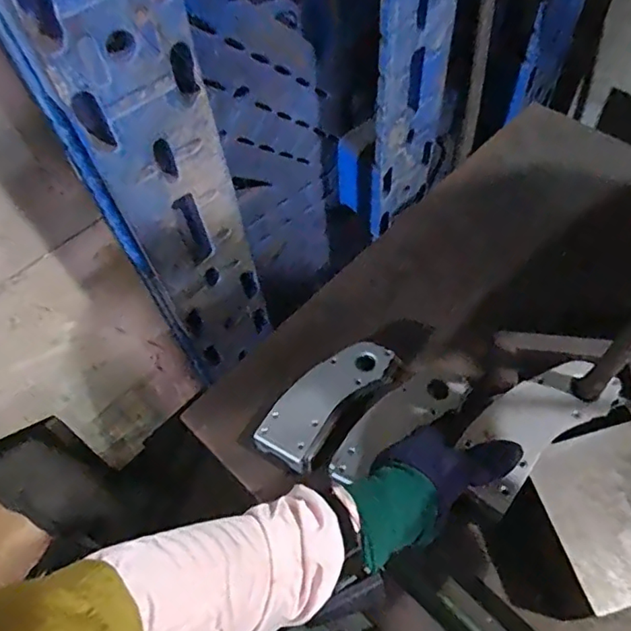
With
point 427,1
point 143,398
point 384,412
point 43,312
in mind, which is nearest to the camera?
point 384,412

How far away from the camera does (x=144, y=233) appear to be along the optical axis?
67.6 centimetres

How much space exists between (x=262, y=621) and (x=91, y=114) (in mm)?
470

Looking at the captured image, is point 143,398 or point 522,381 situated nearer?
point 522,381

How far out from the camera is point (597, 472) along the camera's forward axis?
45.9 cm

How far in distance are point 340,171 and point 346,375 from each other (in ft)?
1.759

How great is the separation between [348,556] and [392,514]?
4.6cm

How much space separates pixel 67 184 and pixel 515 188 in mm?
665

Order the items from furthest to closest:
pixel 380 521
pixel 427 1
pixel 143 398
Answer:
pixel 143 398, pixel 427 1, pixel 380 521

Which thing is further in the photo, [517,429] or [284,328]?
[284,328]

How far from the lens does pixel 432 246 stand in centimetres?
78.0

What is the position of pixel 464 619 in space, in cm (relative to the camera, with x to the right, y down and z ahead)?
(13.7, 28.0, 50.2)

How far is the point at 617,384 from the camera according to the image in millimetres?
488

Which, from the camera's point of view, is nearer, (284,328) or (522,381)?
(522,381)

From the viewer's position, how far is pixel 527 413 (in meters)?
0.483

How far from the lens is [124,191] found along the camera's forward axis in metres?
0.608

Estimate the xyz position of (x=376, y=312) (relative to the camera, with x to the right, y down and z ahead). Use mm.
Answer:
(84, -5, 732)

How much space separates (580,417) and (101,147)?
1.742 ft

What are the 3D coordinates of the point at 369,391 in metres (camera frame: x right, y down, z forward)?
(0.063, 0.089, 0.631)

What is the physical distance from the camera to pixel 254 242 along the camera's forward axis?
1.021 meters

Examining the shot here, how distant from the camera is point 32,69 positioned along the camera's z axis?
557 millimetres

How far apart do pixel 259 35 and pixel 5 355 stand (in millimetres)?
614

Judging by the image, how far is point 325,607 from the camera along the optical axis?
41.6 centimetres
